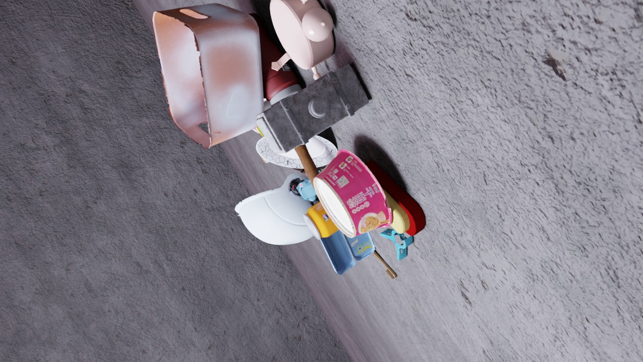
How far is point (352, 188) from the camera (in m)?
0.85
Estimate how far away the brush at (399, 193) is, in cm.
89.4
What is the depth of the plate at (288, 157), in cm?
107.5
